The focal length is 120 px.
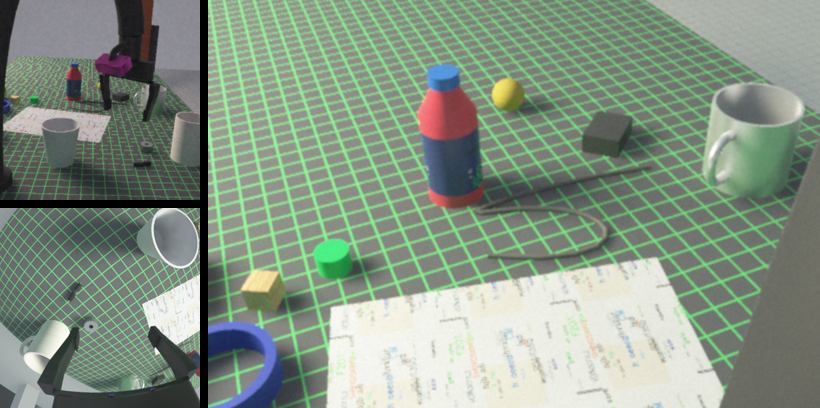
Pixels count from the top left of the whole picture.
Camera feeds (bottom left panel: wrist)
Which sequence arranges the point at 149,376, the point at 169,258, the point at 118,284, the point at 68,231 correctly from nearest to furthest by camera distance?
the point at 169,258 → the point at 68,231 → the point at 118,284 → the point at 149,376

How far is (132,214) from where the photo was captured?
0.168m

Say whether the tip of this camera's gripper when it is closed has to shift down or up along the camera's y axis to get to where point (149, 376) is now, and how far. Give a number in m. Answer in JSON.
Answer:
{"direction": "down", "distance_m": 0.256}

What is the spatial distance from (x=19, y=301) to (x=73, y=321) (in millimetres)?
146

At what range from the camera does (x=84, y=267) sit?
8.44 inches

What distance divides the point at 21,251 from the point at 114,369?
433 millimetres

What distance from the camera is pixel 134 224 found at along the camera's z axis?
6.97 inches

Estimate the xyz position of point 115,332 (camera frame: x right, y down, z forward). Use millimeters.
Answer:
(40, 62, 287)

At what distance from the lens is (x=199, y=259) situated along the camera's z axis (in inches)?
7.98

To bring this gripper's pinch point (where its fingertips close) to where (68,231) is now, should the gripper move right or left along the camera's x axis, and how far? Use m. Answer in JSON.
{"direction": "left", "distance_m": 0.080}

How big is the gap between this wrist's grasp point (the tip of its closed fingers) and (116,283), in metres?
0.111

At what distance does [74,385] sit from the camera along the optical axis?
1.654 meters

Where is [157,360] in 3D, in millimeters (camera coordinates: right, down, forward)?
(209, 187, 354)

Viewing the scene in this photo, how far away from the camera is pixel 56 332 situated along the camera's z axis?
0.232m

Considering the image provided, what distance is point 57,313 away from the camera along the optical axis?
0.257 metres

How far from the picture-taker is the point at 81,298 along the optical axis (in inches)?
9.55

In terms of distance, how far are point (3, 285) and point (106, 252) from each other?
0.264 meters

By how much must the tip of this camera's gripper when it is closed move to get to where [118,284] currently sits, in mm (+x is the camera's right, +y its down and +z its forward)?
(15, -83, 72)

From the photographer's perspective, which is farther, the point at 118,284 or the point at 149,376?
the point at 149,376

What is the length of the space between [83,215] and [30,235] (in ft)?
0.381

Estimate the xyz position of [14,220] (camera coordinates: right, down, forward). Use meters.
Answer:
(-0.184, -0.195, 0.152)

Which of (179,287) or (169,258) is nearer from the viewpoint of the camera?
(169,258)

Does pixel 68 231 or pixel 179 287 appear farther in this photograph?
pixel 179 287

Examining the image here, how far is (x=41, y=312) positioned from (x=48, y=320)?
0.087ft

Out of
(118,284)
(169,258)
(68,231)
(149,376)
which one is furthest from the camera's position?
(149,376)

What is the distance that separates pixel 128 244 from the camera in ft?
0.645

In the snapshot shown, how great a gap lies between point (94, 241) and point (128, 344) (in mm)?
271
